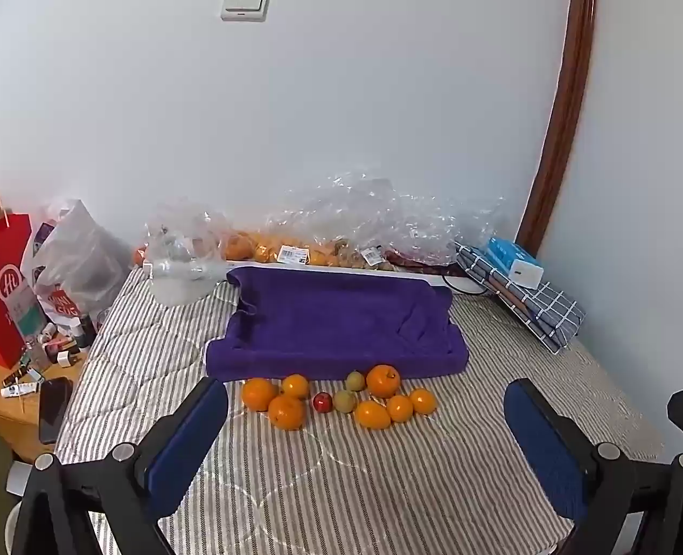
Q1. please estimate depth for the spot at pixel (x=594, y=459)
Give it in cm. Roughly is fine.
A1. About 6 centimeters.

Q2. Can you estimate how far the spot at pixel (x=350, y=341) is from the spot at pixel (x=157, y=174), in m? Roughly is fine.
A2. About 0.52 meters.

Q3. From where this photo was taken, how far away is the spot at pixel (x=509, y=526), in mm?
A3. About 247 millimeters.

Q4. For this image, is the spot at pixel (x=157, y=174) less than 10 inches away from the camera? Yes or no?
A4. No.

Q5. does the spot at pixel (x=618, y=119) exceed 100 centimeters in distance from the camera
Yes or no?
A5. No.

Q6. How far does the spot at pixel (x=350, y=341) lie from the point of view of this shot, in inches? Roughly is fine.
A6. About 19 inches.

